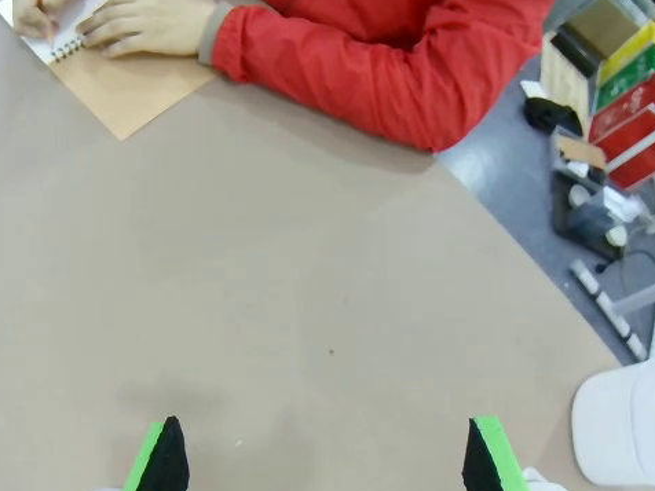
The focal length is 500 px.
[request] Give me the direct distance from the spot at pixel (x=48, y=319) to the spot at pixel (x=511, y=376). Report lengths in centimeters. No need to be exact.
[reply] 44 cm
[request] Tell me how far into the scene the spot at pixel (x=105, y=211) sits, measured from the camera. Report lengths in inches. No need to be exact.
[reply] 17 in
